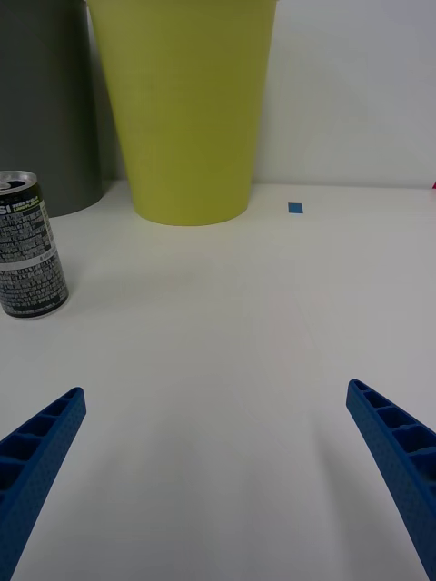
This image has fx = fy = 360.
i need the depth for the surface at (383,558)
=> approximately 0.149 m
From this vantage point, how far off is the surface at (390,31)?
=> approximately 0.450 m
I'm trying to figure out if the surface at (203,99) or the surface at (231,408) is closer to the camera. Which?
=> the surface at (231,408)
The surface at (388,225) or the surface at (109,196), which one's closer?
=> the surface at (388,225)
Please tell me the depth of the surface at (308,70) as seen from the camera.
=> approximately 0.482 m
